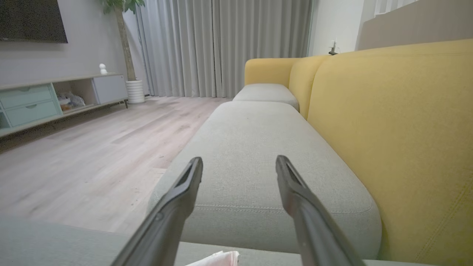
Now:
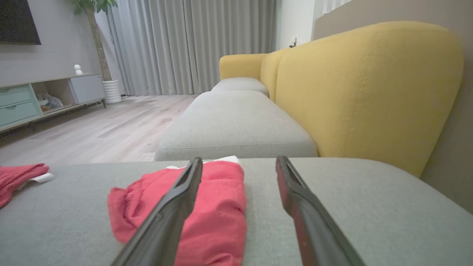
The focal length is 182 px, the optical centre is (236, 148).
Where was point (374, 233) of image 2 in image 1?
out of view
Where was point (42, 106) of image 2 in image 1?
[63, 105]
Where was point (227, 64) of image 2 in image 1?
[253, 68]
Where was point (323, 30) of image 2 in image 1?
[374, 36]
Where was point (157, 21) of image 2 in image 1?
[185, 21]
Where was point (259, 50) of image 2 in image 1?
[289, 53]
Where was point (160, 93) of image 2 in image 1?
[183, 94]
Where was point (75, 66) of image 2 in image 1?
[100, 65]
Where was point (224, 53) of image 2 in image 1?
[251, 56]
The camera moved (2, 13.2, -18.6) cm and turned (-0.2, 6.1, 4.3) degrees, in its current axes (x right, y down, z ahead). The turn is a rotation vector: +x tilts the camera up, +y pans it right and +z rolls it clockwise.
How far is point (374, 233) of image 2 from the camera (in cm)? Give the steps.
Match in image 1: out of view, so can't triangulate
Depth ~ 22.3 cm
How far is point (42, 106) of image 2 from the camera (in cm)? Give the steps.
Match in image 1: (63, 105)
Lens distortion: too large to triangulate
Depth ~ 187.3 cm
